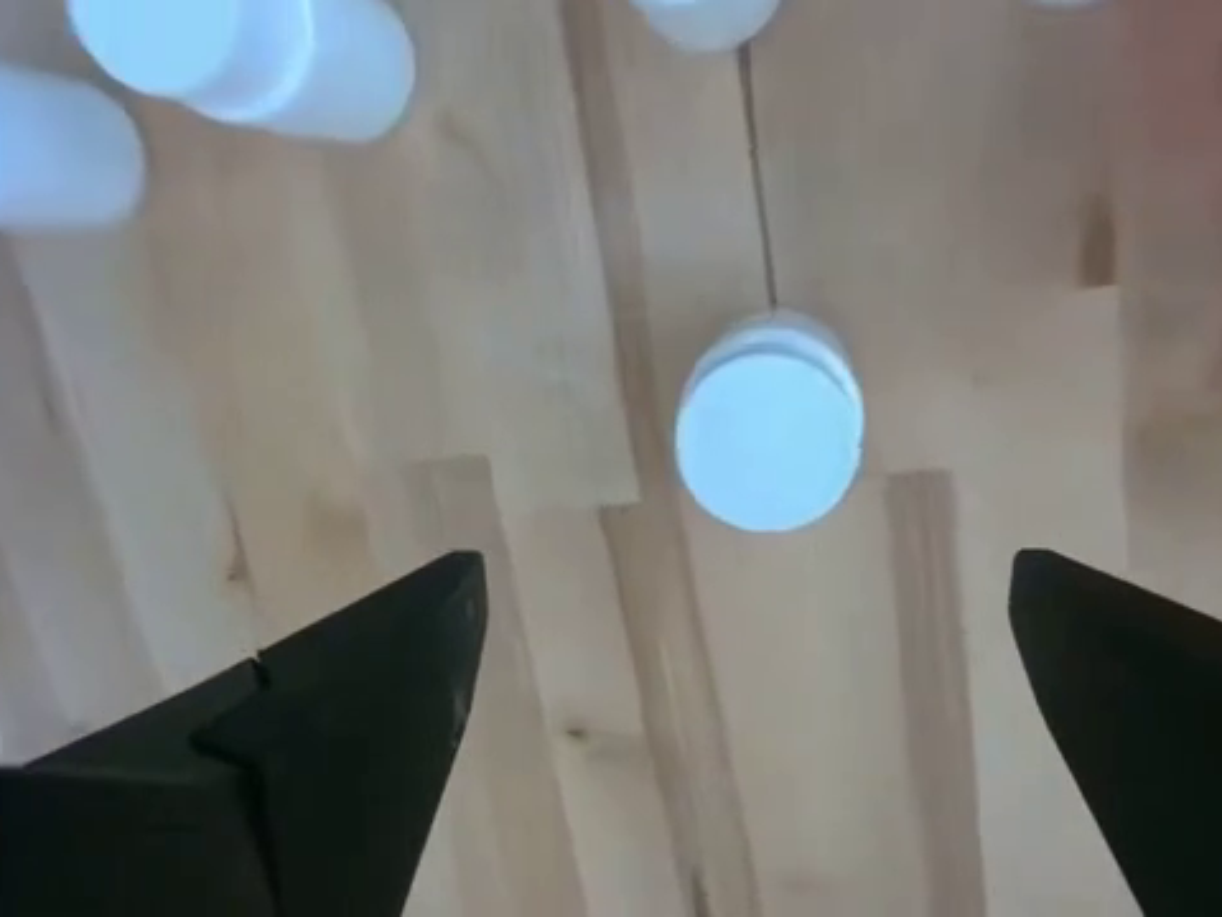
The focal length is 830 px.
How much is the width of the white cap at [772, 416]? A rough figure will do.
35 millimetres
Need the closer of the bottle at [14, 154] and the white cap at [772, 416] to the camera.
the white cap
